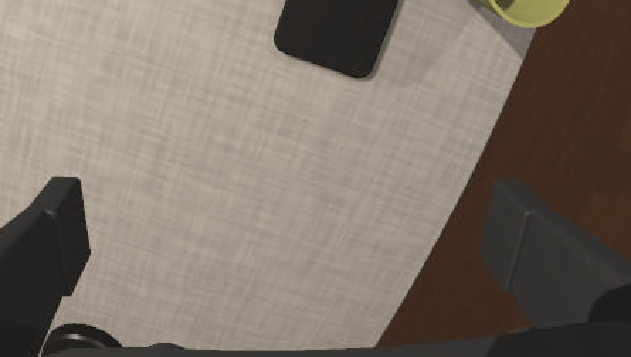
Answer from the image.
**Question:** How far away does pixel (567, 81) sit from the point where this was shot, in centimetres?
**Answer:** 141.1 cm

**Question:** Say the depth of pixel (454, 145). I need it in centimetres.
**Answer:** 41.9 cm

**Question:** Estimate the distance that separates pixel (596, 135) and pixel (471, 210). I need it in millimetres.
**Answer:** 482 mm

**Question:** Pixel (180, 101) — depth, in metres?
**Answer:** 0.379 m

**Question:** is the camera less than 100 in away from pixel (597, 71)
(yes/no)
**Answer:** Yes

